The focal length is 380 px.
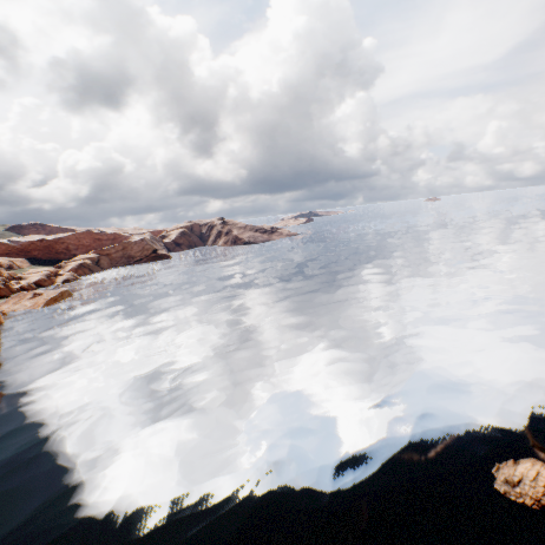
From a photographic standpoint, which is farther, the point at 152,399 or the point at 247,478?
the point at 152,399

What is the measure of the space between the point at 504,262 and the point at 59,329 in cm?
6213

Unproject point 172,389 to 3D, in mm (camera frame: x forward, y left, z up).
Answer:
(28549, 7104, -8538)

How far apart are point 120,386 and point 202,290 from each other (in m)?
33.8

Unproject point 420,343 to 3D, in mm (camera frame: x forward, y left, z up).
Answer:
(29440, -11963, -5743)

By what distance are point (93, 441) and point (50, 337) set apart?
2954 centimetres

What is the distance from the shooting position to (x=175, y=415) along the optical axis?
2478 cm

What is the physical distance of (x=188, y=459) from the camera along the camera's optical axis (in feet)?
66.1

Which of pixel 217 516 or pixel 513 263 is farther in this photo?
pixel 513 263

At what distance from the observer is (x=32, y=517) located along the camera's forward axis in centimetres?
1810

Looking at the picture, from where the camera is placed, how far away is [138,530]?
1614 centimetres

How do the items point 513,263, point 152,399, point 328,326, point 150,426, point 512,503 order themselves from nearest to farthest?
point 512,503
point 150,426
point 152,399
point 328,326
point 513,263

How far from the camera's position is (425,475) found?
1601 cm

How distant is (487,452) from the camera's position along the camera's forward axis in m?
16.6

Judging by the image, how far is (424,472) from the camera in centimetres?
1621

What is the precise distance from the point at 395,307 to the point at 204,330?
68.0ft

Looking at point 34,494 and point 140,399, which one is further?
point 140,399

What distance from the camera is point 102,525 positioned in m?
16.8

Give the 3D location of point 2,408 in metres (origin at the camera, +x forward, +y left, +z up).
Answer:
(30.14, 19.65, -10.02)

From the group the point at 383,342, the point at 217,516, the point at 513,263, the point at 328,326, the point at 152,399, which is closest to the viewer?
the point at 217,516

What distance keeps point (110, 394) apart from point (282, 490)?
1773 cm

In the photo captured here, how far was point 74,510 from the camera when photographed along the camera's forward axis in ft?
59.1

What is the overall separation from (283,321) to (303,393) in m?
16.2
